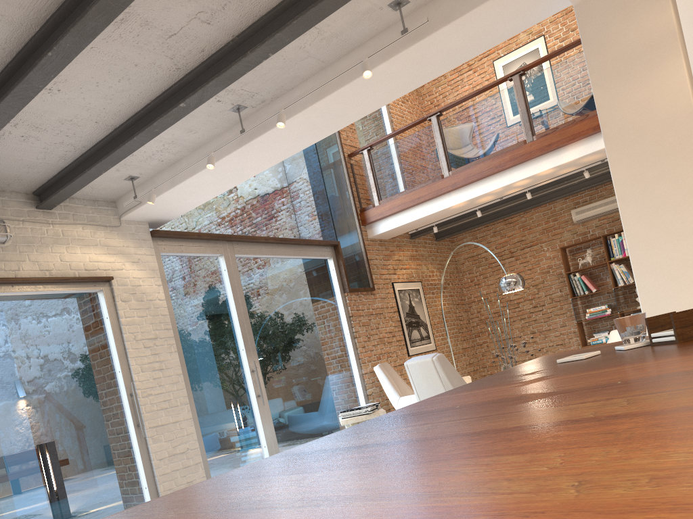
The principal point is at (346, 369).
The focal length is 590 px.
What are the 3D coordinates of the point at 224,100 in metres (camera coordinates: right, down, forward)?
(-0.85, -1.87, 4.09)

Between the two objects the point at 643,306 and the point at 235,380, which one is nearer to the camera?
the point at 643,306

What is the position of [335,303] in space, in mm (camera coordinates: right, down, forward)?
(-153, -909, 8089)

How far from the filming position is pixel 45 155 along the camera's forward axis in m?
4.30

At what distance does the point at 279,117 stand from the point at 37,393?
2883mm

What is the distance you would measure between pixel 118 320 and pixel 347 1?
135 inches

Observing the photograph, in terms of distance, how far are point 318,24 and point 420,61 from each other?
0.73 meters

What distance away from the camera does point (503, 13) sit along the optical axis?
3.45 metres

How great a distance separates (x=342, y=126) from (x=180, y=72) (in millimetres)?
1351

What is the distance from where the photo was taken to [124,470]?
17.1 feet

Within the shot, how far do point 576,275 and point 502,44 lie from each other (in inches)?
165

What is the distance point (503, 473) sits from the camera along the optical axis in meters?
0.57

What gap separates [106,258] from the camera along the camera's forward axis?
5337 millimetres

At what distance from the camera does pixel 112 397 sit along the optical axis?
17.2 feet

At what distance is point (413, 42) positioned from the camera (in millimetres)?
3572

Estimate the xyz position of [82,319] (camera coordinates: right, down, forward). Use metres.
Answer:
(-2.31, -0.43, 5.16)

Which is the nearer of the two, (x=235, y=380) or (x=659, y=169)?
(x=659, y=169)

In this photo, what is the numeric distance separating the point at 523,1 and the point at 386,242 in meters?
5.90

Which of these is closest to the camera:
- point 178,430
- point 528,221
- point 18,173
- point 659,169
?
point 659,169

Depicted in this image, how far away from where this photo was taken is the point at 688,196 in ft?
10.2

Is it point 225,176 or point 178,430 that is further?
point 178,430

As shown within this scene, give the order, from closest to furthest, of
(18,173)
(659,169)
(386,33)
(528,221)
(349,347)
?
(659,169) → (386,33) → (18,173) → (349,347) → (528,221)

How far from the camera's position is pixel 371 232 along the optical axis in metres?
8.81
